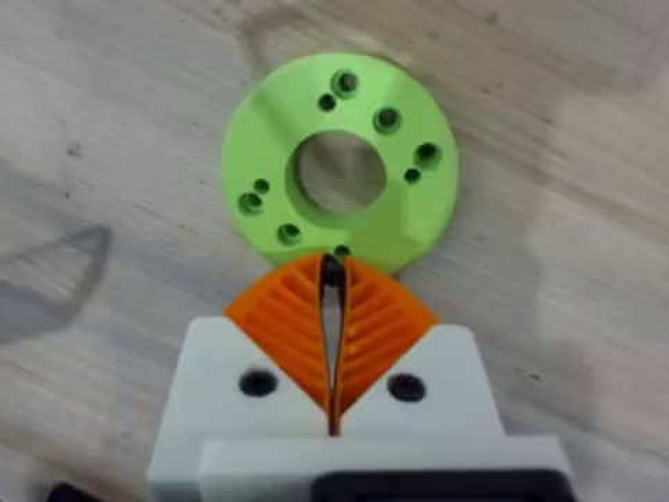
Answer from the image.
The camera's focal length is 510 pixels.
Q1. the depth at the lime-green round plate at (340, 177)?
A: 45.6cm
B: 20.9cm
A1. B

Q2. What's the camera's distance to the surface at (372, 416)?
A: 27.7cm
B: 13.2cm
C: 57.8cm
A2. B

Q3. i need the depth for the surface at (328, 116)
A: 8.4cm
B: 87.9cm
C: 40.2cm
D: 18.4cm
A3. D

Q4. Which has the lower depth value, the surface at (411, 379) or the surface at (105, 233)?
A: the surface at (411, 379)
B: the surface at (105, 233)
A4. A

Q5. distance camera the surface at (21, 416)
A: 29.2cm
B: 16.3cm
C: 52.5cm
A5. A

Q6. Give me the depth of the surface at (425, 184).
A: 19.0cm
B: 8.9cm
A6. A

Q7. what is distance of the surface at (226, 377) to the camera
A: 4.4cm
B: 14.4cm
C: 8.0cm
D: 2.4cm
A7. B

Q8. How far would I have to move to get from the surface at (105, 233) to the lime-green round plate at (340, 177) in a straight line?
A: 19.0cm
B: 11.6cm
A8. B

